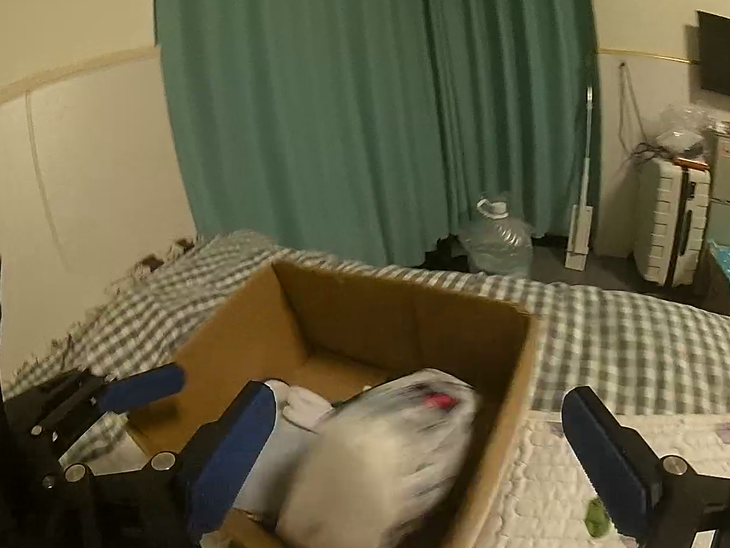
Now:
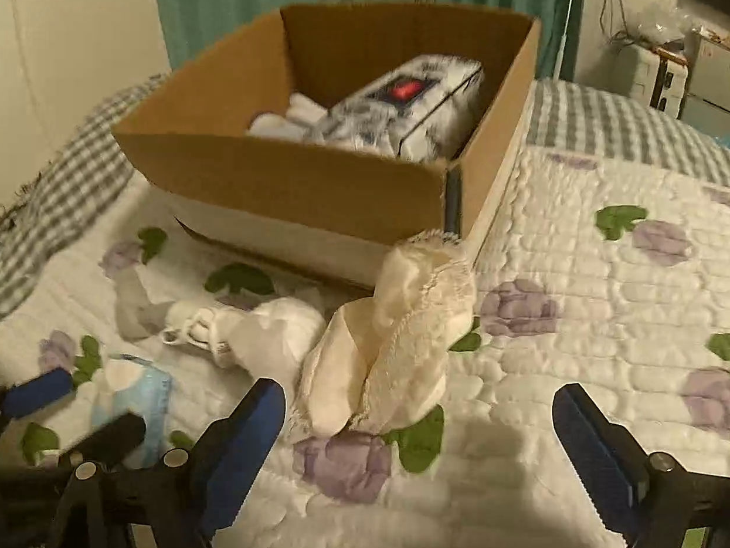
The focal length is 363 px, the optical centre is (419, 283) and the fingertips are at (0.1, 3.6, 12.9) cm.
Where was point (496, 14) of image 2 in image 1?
[493, 314]
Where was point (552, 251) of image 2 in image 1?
out of view
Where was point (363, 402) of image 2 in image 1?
out of view
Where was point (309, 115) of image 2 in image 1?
[308, 417]
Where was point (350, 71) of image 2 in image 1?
[352, 335]
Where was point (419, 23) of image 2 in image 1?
[414, 310]
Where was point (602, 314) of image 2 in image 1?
out of view
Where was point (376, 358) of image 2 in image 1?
out of view
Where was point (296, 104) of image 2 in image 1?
[297, 400]
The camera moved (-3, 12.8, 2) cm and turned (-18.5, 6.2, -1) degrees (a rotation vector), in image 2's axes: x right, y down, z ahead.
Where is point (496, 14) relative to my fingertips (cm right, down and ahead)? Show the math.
In image 1: (493, 314)
Lens distortion: too large to triangulate
Depth by eye ~ 19.2 cm
Right of the camera ~ 5.3 cm
Down from the camera ~ -18.3 cm
From the fingertips = (right, down, depth) - fingertips = (5.3, -18.3, 19.2) - (0.1, 3.6, 12.9) = (5.2, -21.9, 6.3) cm
Would closing now pinch that exact spot? no
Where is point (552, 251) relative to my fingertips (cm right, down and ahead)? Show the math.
In image 1: out of view, so can't triangulate
Depth by eye ~ 20.6 cm
Right of the camera ~ 7.9 cm
Down from the camera ~ -1.9 cm
From the fingertips = (right, down, depth) - fingertips = (7.9, -1.9, 20.6) - (0.1, 3.6, 12.9) = (7.8, -5.5, 7.7) cm
Would closing now pinch that exact spot? no
